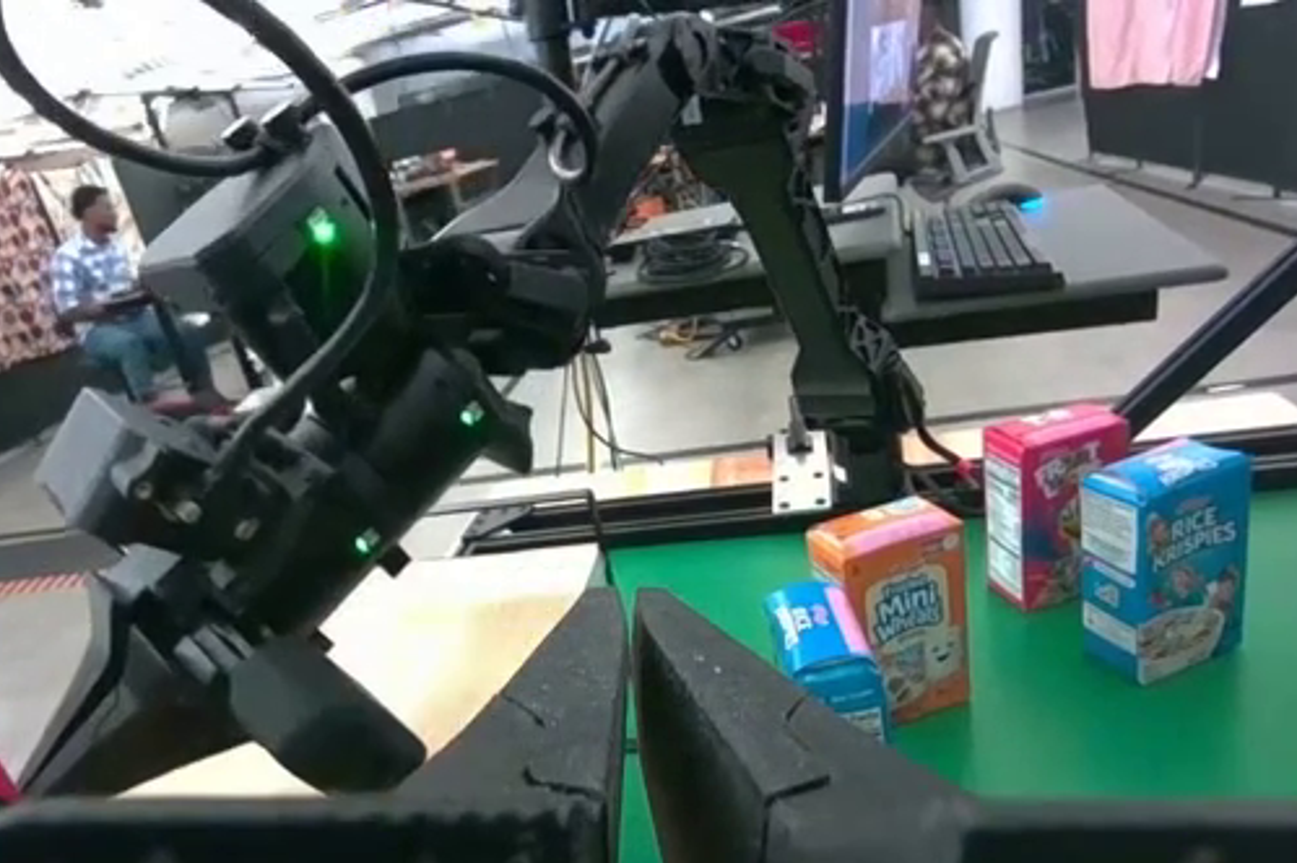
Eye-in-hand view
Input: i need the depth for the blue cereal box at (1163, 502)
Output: 44 centimeters
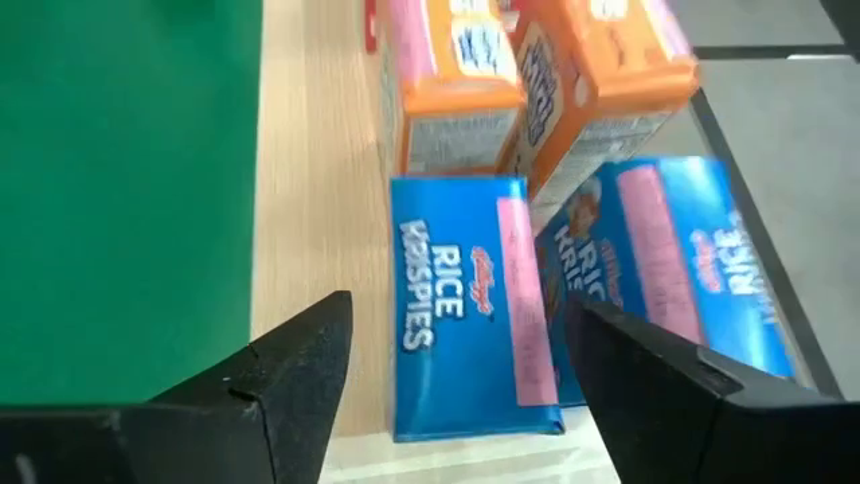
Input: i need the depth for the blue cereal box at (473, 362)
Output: 10 centimeters
